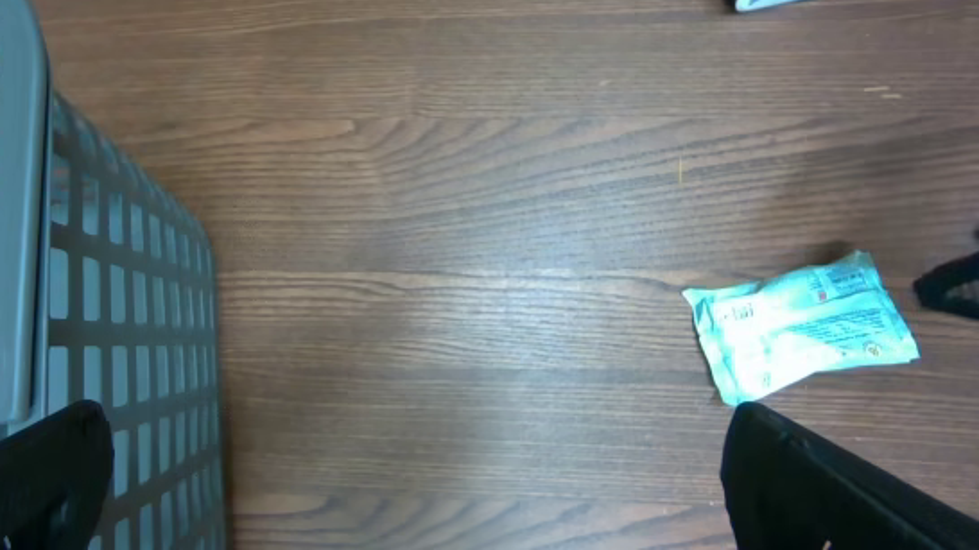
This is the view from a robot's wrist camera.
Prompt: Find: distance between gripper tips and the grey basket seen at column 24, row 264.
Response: Around 5.3 in, I'd say.

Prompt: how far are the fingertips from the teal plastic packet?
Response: Close to 16.2 in.

